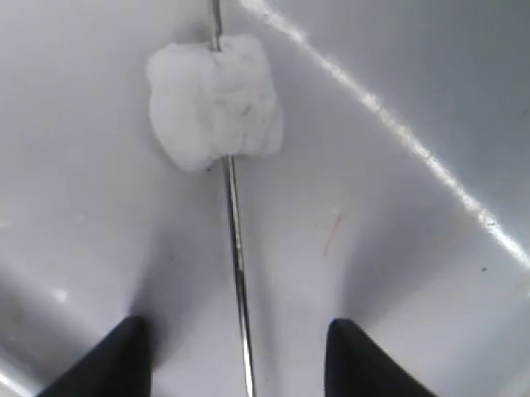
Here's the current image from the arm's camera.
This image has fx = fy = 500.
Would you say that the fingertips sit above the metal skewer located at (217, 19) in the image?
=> No.
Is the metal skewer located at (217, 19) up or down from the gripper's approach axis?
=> It's up in the gripper's frame.
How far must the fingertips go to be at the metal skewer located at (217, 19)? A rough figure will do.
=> About 3 inches straight-line.
